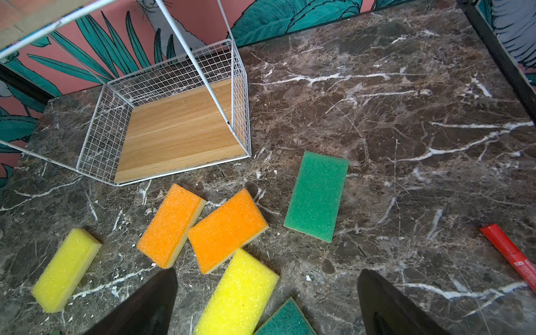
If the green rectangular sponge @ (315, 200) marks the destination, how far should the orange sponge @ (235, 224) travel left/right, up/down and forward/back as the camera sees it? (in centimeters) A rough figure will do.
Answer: right: 12 cm, up: 4 cm, back: 2 cm
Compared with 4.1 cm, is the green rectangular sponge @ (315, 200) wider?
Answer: yes
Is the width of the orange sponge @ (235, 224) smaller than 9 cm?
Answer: yes
